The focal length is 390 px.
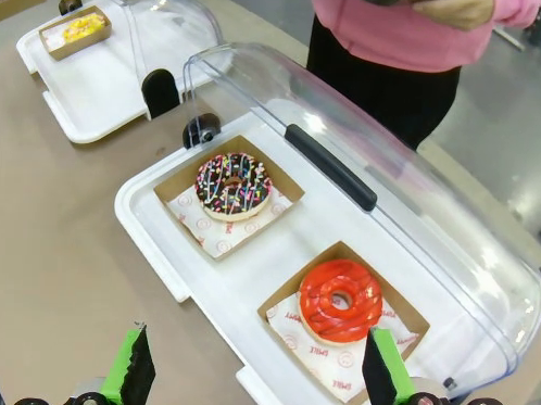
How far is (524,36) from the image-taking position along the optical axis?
258.1 centimetres

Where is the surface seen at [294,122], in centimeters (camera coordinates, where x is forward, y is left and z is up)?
(32.6, -2.1, 6.7)

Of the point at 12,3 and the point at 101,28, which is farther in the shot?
the point at 101,28

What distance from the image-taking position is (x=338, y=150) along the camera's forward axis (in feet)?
1.023

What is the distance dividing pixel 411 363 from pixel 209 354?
22.3cm

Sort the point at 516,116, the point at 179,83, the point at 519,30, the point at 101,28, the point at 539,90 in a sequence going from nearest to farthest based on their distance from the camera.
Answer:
the point at 179,83 → the point at 101,28 → the point at 516,116 → the point at 539,90 → the point at 519,30

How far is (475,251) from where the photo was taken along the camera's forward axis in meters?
0.280

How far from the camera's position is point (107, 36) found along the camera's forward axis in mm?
712

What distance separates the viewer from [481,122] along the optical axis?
1937 mm

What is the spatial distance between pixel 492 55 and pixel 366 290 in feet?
8.766

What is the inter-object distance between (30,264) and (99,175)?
0.526ft

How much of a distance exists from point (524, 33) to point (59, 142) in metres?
3.477

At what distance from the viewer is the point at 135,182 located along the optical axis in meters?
0.488

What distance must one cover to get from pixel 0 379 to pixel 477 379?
559 mm

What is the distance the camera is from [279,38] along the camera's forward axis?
7.242 feet

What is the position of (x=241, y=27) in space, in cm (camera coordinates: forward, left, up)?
(225.3, 16.5, 107.4)

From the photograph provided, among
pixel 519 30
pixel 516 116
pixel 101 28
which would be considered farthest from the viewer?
pixel 519 30

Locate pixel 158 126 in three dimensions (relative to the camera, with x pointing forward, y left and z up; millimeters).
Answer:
(582, 171, 118)

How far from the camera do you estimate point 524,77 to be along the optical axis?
223.6 centimetres

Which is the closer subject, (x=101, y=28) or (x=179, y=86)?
(x=179, y=86)

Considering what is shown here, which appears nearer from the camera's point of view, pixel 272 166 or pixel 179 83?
pixel 272 166

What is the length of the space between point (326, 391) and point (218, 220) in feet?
0.783

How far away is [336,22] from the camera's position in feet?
2.060
